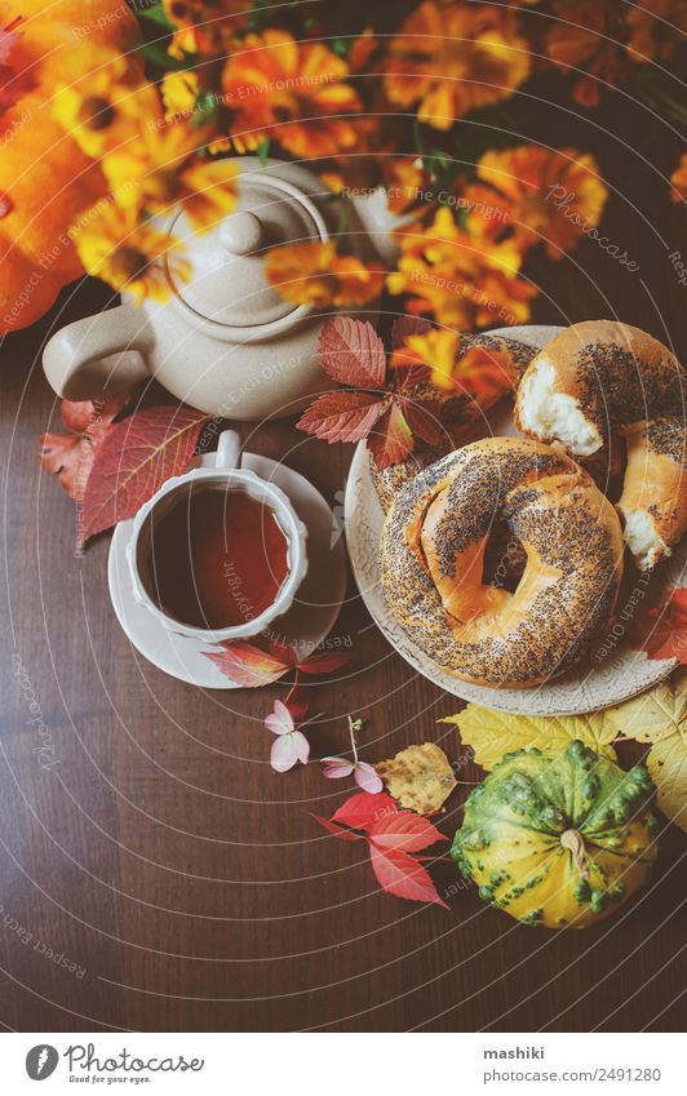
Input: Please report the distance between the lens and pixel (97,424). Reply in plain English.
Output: The estimated depth of pixel (97,424) from the camera is 0.898 meters.
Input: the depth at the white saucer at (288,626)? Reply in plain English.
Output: The camera sees the white saucer at (288,626) at a depth of 0.879 meters.
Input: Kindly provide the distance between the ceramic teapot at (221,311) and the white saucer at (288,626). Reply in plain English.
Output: The real-world distance between the ceramic teapot at (221,311) and the white saucer at (288,626) is approximately 0.173 meters.
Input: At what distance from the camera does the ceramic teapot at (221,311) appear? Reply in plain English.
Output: From the viewpoint of this photo, the ceramic teapot at (221,311) is 0.844 meters away.
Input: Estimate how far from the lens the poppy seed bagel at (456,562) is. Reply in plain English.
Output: The estimated depth of the poppy seed bagel at (456,562) from the camera is 0.842 meters.
